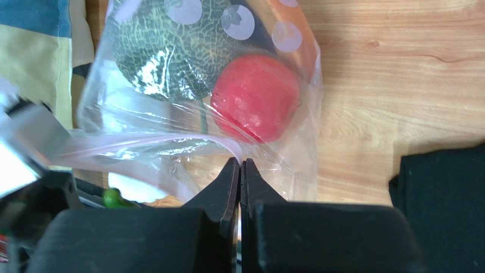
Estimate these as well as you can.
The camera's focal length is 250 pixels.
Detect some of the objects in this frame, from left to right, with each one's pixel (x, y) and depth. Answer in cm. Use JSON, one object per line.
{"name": "patchwork cloth", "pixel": [41, 41], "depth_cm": 31.7}
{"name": "patchwork cloth", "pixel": [83, 50], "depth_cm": 35.7}
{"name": "black folded cloth", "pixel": [441, 194], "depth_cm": 21.4}

